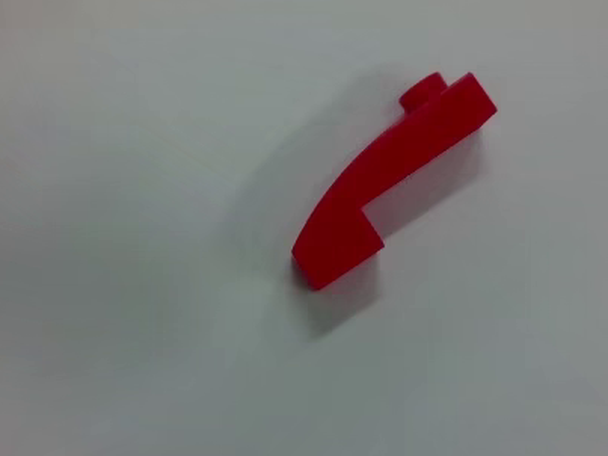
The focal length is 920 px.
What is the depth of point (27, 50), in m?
0.190
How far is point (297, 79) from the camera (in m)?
0.186
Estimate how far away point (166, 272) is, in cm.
18.8
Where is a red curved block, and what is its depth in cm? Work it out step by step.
Pixel: (337, 240)
Opposite edges: (305, 275), (472, 76)
Apparent size = √((472 − 305)² + (275 − 76)²) = 260 px
Real size ≈ 4.8 cm
Depth = focal length × real size ÷ apparent size = 920 × 4.8 ÷ 260 = 17.0 cm
